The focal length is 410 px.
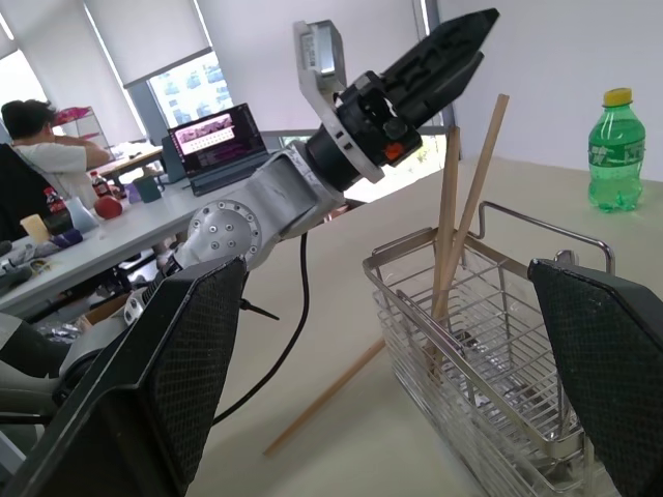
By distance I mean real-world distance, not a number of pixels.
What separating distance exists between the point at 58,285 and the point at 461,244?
1.087 m

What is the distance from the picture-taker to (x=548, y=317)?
9.4cm

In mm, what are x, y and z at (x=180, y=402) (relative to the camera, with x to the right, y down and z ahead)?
(-23, 25, 65)

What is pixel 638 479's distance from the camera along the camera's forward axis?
66 millimetres

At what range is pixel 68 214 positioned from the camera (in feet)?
4.338

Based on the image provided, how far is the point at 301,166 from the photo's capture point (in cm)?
29.0

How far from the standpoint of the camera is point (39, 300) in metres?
1.037

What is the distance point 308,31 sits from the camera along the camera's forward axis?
9.95 inches

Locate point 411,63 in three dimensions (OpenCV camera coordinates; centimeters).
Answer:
(5.2, -11.3, 24.9)

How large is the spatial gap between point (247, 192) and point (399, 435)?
24.0 cm

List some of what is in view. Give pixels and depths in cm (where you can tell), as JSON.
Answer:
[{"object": "person", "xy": [31, 123]}, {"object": "green bottle", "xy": [616, 151], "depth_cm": 52.7}]

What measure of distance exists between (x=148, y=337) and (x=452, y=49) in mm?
241

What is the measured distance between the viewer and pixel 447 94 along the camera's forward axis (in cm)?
25.0

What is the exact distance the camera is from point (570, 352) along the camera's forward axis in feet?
0.279

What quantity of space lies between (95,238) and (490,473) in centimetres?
128.3

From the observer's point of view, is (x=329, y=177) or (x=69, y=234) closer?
(x=329, y=177)

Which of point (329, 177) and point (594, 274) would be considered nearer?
point (594, 274)

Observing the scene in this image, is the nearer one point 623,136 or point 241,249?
point 241,249
